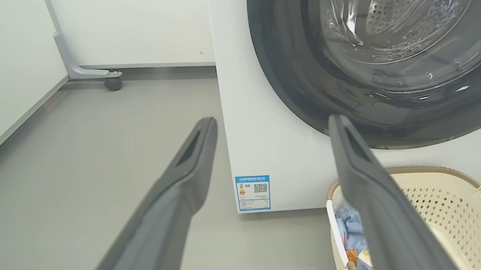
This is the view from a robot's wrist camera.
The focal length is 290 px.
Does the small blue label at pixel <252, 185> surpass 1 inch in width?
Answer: yep
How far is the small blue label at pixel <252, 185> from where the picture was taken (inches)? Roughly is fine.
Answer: 23 inches
